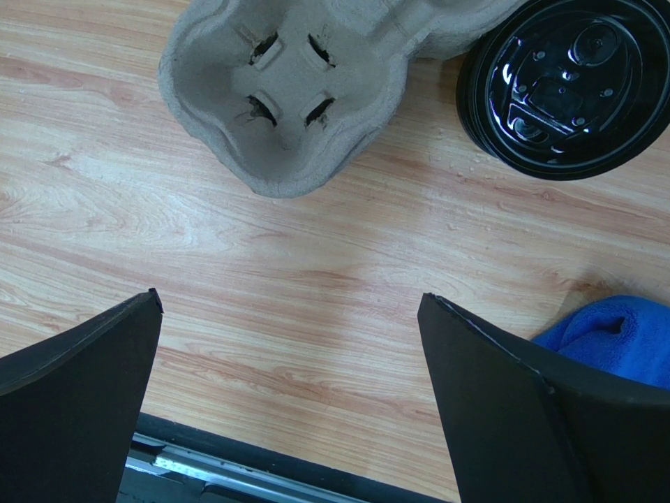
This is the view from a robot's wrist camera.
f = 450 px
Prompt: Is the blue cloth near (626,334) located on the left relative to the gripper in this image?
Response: No

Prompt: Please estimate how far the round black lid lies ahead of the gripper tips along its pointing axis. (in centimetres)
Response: 12.8

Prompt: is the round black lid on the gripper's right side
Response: Yes

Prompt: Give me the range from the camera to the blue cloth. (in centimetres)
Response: 26.6

